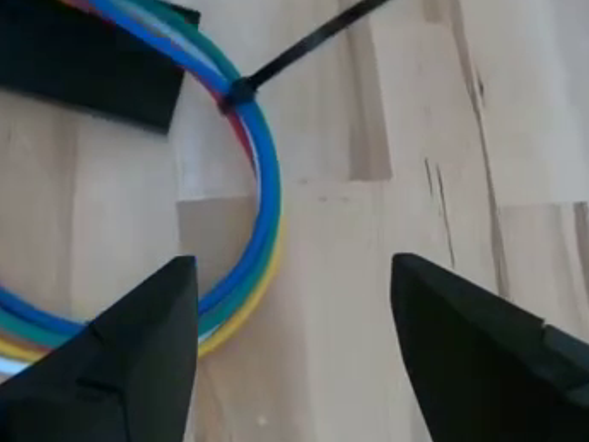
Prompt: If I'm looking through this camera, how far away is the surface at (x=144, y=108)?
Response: approx. 20.2 cm

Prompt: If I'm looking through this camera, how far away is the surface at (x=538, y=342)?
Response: approx. 7.5 cm

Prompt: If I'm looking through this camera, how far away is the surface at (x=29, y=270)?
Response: approx. 18.7 cm

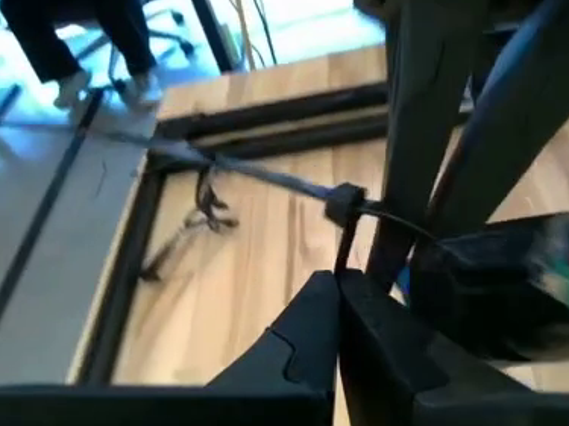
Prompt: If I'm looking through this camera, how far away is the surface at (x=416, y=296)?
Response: approx. 10.7 cm

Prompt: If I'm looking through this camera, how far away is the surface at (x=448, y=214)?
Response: approx. 10.1 cm

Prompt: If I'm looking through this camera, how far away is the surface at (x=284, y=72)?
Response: approx. 61.7 cm

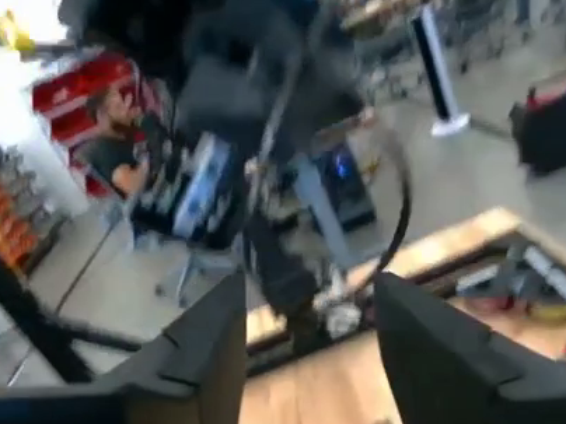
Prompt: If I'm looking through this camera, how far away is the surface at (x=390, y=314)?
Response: approx. 9.6 cm

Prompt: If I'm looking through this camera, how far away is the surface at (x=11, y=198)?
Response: approx. 479.9 cm

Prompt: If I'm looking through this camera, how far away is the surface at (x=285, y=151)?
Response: approx. 20.7 cm

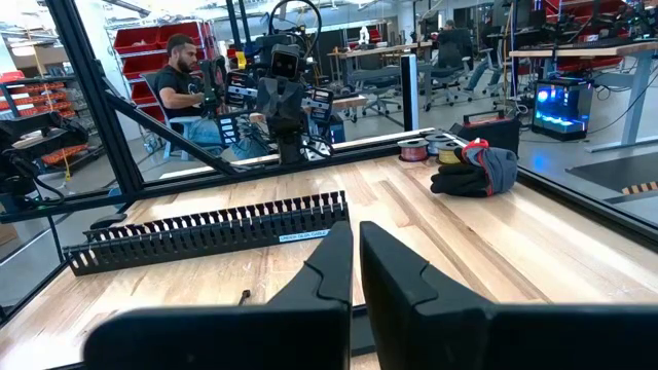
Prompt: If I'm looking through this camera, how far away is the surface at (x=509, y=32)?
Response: approx. 372.7 cm

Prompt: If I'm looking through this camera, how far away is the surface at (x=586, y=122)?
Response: approx. 312.7 cm

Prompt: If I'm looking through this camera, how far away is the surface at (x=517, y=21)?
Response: approx. 362.0 cm

